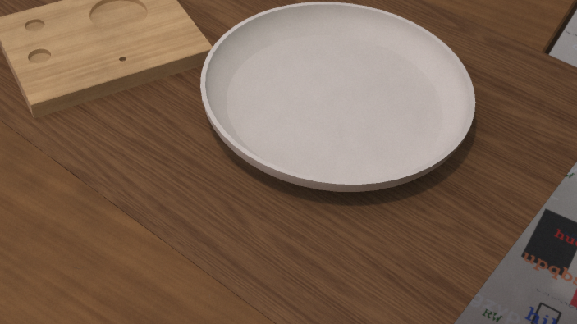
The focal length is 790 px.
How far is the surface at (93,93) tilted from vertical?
approximately 0°
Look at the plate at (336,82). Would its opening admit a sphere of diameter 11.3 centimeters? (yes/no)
yes
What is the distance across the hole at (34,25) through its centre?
approximately 1.6 centimeters
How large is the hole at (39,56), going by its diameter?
approximately 1.8 centimeters
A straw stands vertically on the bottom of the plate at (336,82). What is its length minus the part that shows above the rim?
approximately 2.0 centimeters
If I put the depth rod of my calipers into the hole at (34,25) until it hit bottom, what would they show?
approximately 0.3 centimeters
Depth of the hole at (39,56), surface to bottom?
approximately 0.4 centimeters
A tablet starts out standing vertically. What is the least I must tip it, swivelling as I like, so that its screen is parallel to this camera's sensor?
approximately 47°
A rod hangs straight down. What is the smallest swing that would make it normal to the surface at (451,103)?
approximately 34°
